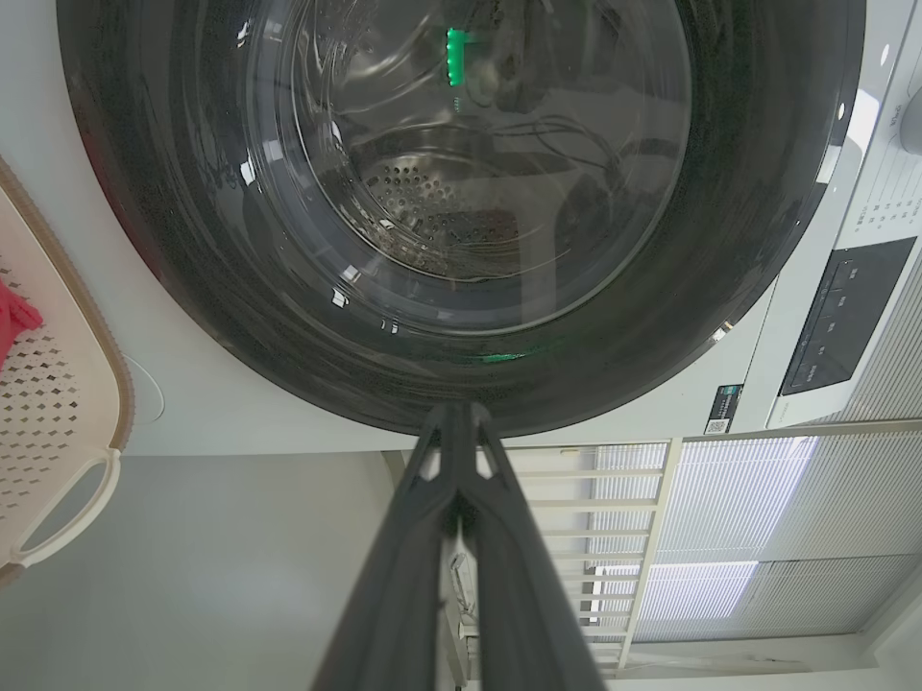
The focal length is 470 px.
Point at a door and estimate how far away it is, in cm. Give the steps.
Position in the image: (145, 221)
Endpoints: (118, 218), (811, 218)
Apparent span = 811 - 118 = 693 px
True span ≈ 47.3 cm
Depth = focal length × true span / apparent span = 470 × 47.3 / 693 = 32.1 cm
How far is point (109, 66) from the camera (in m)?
0.273
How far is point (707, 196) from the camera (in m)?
0.326
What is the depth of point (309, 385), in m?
0.396
